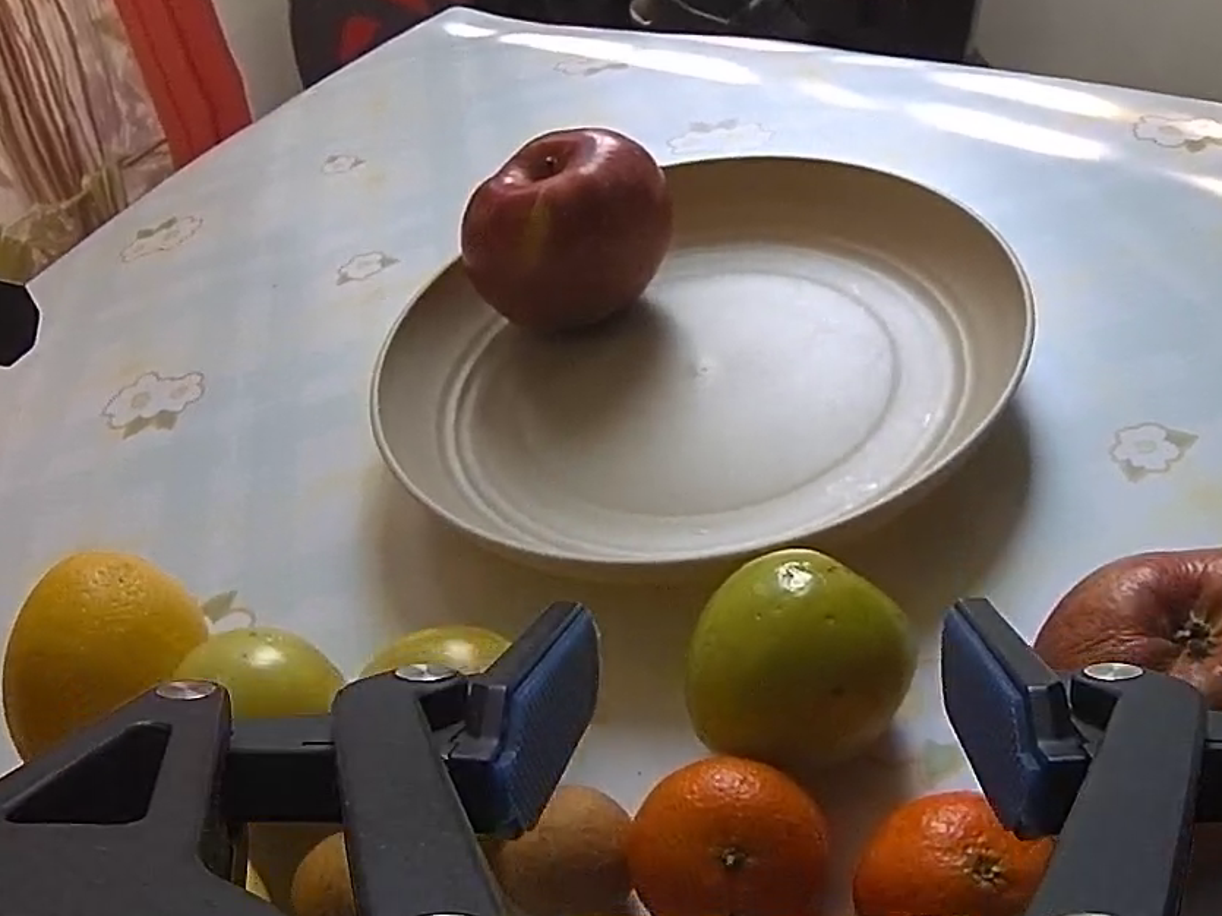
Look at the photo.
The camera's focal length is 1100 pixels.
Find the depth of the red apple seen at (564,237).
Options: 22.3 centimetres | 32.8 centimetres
32.8 centimetres
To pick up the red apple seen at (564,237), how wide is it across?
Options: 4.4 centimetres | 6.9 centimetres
6.9 centimetres
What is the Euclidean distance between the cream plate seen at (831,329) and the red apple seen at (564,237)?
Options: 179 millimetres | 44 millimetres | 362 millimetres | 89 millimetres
89 millimetres
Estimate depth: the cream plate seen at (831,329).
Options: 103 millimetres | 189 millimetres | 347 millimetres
347 millimetres
